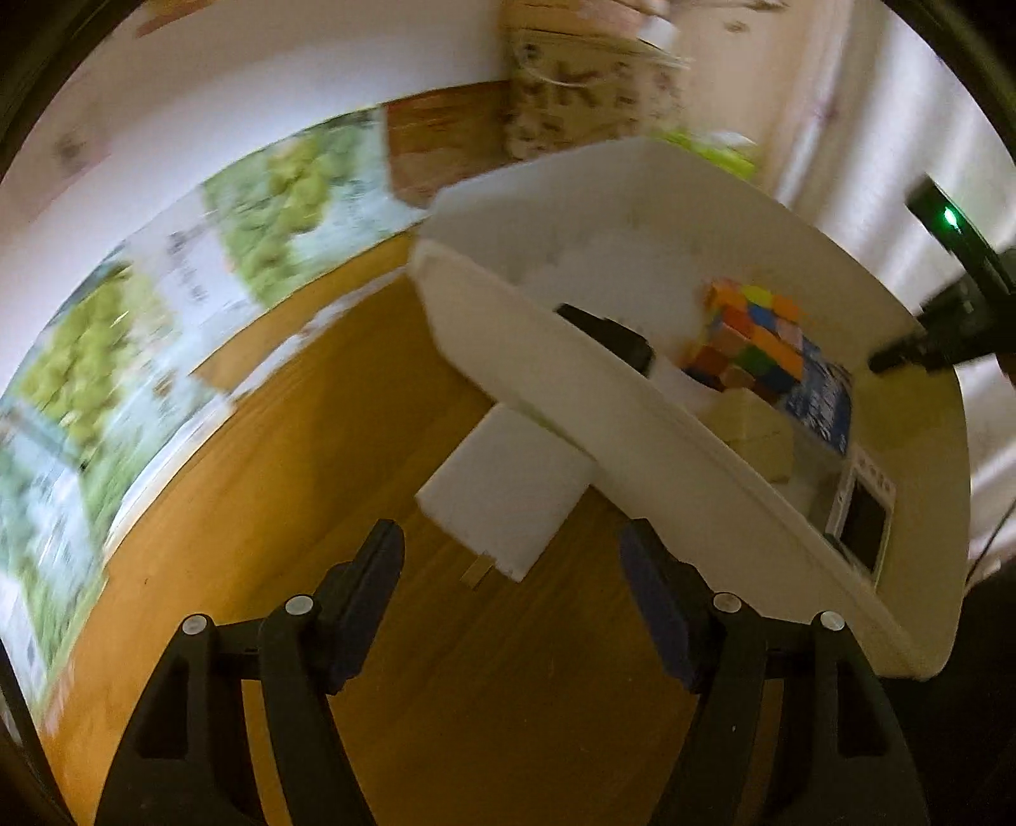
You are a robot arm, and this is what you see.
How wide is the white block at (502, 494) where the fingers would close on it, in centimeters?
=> 5.1
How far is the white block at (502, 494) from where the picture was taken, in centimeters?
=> 14.8
